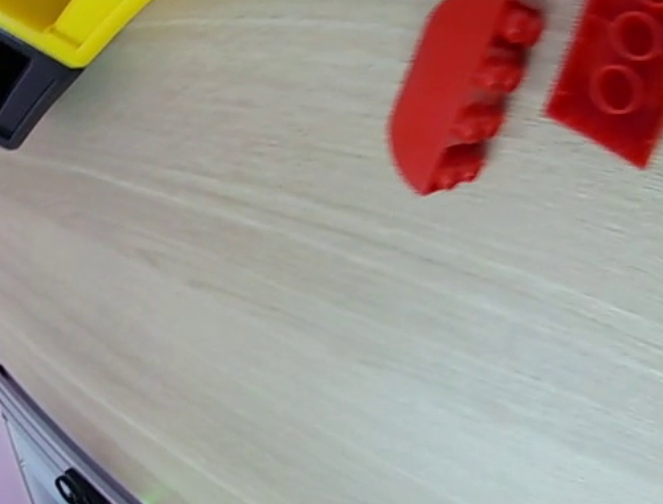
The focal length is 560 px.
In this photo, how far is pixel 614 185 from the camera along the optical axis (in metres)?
0.150

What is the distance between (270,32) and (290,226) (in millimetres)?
82

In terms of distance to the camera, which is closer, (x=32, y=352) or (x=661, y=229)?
(x=661, y=229)

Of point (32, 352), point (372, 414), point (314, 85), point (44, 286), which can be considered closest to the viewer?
point (314, 85)

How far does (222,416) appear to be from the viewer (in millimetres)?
300

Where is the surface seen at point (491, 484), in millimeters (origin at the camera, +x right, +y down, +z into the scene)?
(65, 92, 203)

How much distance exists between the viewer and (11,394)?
0.587 metres

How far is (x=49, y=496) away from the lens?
24.06 inches

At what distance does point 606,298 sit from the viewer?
0.160 meters

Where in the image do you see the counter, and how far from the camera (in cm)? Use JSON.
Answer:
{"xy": [244, 327], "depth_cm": 26.7}

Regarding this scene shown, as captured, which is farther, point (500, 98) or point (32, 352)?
point (32, 352)

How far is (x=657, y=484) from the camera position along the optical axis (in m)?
0.159

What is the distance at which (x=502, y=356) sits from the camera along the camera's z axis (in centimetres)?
18.8

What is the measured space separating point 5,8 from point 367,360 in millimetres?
237

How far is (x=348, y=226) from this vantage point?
0.214 meters

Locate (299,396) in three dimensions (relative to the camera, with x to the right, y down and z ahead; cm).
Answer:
(-1.5, 6.7, 25.6)

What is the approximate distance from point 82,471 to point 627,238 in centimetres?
52.3

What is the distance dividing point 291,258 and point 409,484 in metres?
0.112
